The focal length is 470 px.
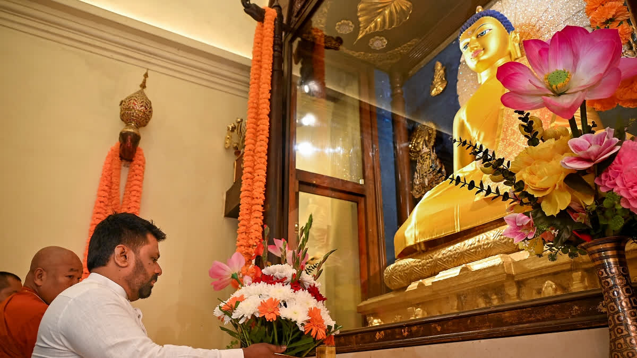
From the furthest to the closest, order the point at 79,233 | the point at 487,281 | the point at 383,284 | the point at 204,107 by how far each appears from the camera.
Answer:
the point at 204,107, the point at 79,233, the point at 383,284, the point at 487,281

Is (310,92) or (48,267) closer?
(48,267)

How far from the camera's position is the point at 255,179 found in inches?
130

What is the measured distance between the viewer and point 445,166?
10.1 ft

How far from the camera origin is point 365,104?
360 cm

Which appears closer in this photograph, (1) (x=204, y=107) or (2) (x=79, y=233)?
(2) (x=79, y=233)

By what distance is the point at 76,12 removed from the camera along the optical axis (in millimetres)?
3990

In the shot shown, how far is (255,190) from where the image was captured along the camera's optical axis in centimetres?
327

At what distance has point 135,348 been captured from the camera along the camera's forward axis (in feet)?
4.11

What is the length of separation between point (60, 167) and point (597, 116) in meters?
3.52

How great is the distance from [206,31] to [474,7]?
2622 mm

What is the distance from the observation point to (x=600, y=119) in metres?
2.12

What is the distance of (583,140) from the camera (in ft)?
3.41

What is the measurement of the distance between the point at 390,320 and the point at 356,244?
73 cm

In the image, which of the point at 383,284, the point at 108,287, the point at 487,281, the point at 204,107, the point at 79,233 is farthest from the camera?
the point at 204,107

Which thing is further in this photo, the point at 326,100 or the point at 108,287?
the point at 326,100

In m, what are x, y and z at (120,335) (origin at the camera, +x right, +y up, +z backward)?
(-0.53, -0.42, -1.26)

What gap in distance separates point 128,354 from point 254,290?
1.41 feet

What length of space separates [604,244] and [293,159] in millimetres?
2535

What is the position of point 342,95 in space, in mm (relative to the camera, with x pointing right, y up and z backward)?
(185, 657, -3691)

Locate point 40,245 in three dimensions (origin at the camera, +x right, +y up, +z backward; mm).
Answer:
(-1957, -466, -3312)

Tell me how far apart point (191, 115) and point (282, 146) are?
1.19m

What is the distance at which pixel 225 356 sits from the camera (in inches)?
53.5
